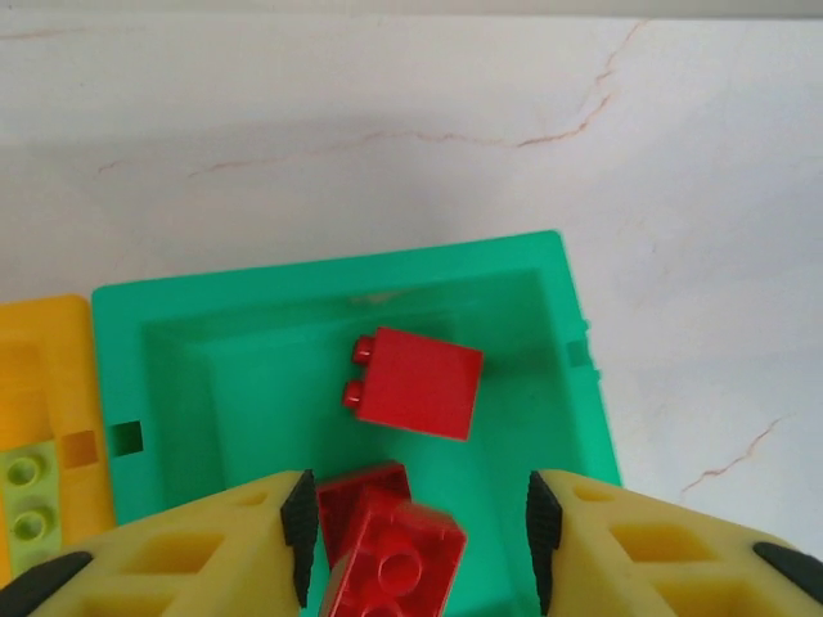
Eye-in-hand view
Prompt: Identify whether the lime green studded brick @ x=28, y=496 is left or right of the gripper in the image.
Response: Left

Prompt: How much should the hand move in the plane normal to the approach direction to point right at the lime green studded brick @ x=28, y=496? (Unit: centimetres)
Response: Left: 11.8cm, then down: 4.5cm

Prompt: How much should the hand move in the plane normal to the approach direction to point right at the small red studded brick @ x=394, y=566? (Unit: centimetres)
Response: Left: 0.7cm, then down: 5.9cm

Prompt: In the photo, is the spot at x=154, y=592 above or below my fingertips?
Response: Below

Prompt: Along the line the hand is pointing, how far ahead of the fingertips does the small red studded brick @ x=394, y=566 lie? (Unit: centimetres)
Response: ~3.0cm

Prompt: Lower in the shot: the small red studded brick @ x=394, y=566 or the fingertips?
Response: The small red studded brick @ x=394, y=566

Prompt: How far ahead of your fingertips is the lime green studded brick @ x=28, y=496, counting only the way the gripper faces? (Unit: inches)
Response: ~1.6in

